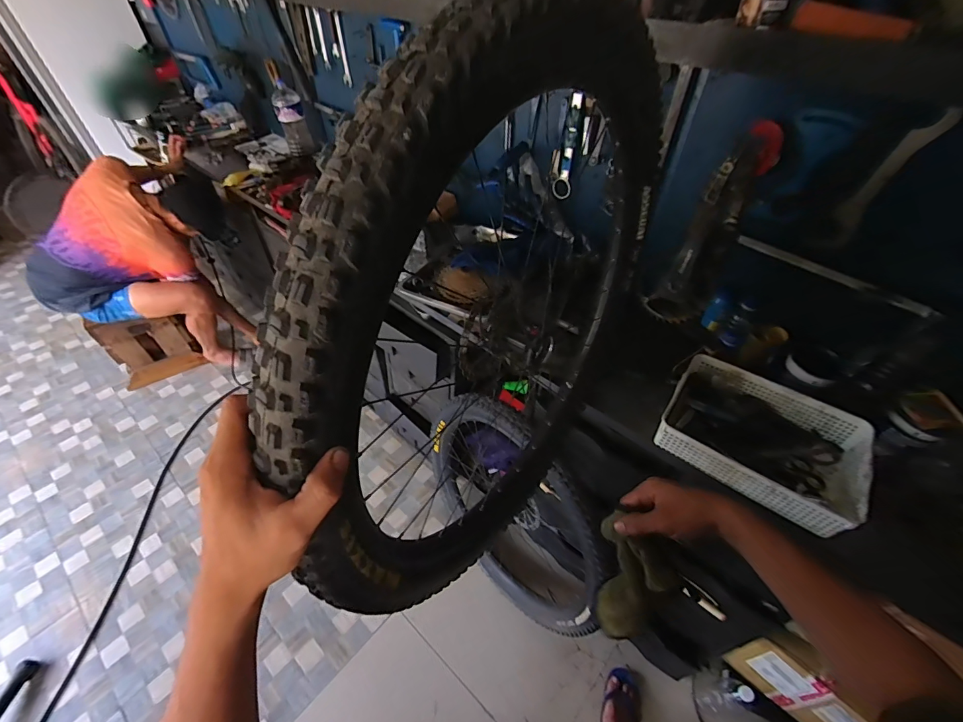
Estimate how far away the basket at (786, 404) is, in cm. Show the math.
Edge pixels: (672, 394), (870, 493)
Real size ≈ 43.6 cm
Size in the image = √((870 - 672)² + (493 - 394)²) = 221 px
Focal length ≈ 420 px
Depth = focal length × real size / size in the image = 420 × 43.6 / 221 = 82.9 cm
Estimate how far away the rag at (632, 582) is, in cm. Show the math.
Edge pixels: (624, 510), (616, 639)
Real size ≈ 18.0 cm
Size in the image = √((624 - 616)² + (639 - 510)²) = 129 px
Depth = focal length × real size / size in the image = 420 × 18.0 / 129 = 58.6 cm
